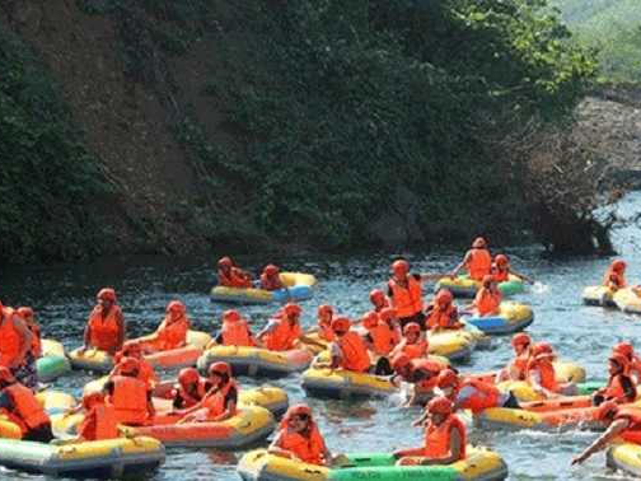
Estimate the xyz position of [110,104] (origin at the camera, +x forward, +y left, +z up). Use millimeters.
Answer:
(62408, 6430, 4138)

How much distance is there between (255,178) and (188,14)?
728 centimetres

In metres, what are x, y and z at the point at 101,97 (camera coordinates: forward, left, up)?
(62.35, 6.70, 4.37)

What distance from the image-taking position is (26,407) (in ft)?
101

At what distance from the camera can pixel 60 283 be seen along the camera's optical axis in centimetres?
5156

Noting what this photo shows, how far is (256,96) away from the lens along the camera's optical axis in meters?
65.5

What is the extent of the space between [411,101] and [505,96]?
500 centimetres

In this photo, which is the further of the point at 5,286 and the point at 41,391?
the point at 5,286

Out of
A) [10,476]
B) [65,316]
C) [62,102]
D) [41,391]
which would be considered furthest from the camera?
[62,102]

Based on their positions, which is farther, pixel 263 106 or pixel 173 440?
pixel 263 106

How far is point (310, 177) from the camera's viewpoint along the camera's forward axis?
64.1 meters

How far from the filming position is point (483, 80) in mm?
70597

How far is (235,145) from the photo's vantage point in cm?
6418

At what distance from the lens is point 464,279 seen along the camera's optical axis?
52.3 meters

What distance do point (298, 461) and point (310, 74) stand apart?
1617 inches

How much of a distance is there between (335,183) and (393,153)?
11.2 feet

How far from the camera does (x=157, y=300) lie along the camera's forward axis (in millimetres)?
48954

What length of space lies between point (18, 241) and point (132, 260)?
3531 mm

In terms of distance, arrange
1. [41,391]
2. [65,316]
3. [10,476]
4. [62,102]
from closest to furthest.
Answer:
[10,476] → [41,391] → [65,316] → [62,102]

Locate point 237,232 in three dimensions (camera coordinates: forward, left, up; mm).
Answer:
(60523, 2471, 245)

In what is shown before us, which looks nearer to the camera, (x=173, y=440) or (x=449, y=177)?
(x=173, y=440)

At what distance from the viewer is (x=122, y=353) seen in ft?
110

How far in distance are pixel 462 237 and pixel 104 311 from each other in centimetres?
3017
